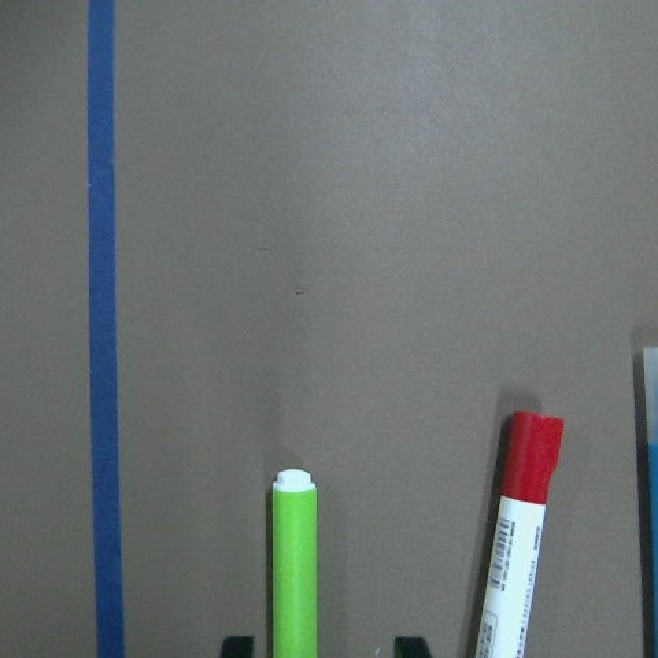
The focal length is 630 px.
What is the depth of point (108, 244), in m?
0.240
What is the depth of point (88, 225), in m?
0.241
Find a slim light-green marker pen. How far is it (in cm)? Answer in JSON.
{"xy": [294, 569], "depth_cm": 22.1}
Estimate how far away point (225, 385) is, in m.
0.236
